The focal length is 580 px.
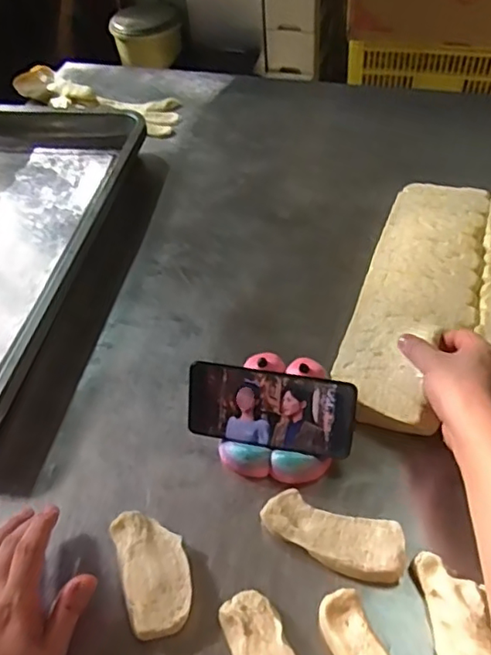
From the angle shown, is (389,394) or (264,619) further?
(389,394)

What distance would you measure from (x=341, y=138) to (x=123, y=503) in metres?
0.69

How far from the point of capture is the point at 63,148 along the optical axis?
3.309ft

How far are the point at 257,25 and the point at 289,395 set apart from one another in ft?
7.41

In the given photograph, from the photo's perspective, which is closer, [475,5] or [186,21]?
[475,5]

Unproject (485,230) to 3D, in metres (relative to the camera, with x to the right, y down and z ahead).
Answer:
(0.294, -0.118, 0.704)

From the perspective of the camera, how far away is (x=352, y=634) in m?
0.43

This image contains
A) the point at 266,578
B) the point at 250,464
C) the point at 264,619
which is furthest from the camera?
the point at 250,464

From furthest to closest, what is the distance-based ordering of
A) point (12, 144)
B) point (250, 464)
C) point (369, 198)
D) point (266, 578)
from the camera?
point (12, 144), point (369, 198), point (250, 464), point (266, 578)

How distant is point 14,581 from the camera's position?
44.1cm

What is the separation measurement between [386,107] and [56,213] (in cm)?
58.1

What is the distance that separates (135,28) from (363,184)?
1.91 m

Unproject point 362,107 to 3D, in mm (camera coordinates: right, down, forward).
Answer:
(203, -380, 1017)

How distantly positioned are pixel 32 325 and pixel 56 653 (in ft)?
1.12

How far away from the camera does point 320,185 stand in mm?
890

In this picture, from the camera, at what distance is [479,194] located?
2.457 feet

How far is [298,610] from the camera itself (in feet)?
1.56

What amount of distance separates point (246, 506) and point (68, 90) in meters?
0.86

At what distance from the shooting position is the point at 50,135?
3.488ft

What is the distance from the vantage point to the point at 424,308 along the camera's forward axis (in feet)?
2.08

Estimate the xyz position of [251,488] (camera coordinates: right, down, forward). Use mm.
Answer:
(6, 158, 558)

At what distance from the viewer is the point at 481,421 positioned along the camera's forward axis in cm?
44.8

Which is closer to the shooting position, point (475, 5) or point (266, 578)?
point (266, 578)
